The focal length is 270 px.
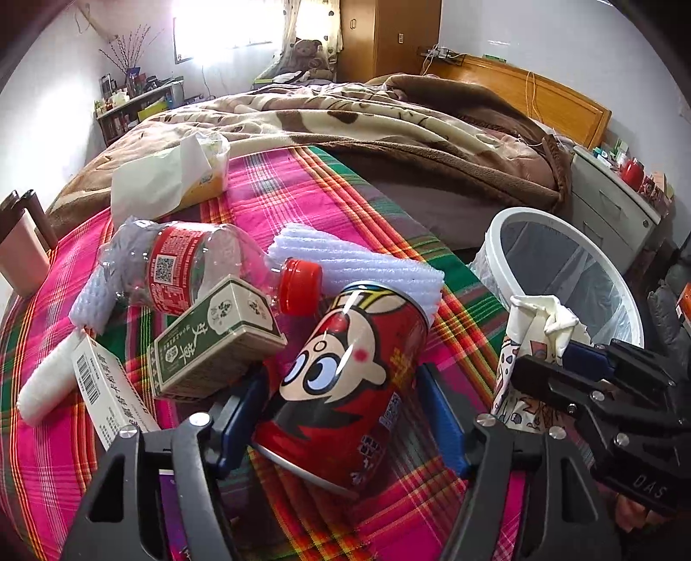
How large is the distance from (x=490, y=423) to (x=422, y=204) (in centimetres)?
48.9

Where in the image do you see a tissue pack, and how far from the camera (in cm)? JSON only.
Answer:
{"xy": [173, 173], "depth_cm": 20.5}

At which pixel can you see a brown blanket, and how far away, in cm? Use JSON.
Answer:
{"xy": [432, 143], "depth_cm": 53.1}

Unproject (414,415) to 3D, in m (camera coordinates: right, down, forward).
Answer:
(0.039, 0.062, 0.128)

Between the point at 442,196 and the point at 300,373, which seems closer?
the point at 300,373

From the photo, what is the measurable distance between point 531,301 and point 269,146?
511 millimetres

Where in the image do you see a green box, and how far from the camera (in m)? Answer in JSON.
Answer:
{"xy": [216, 341], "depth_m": 0.095}

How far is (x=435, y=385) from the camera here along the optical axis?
0.095 metres

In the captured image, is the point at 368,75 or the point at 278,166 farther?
the point at 368,75

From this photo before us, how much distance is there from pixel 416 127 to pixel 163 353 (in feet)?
2.196

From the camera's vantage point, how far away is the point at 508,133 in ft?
2.255

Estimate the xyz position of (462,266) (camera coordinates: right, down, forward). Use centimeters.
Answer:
(9.7, -2.5, 19.8)

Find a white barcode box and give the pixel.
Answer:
[104,389]

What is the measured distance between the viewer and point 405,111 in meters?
0.589

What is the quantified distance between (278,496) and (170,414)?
76mm

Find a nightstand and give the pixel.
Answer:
(613, 203)

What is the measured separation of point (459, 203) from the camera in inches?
20.09

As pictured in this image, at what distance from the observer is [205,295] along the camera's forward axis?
108 mm

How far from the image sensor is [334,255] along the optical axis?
0.155 meters

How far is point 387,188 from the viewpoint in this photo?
17.81 inches

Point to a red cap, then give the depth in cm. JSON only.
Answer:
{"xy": [300, 288], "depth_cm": 13.4}

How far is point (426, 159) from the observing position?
435mm

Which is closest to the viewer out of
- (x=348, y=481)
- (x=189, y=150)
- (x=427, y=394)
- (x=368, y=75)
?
(x=348, y=481)
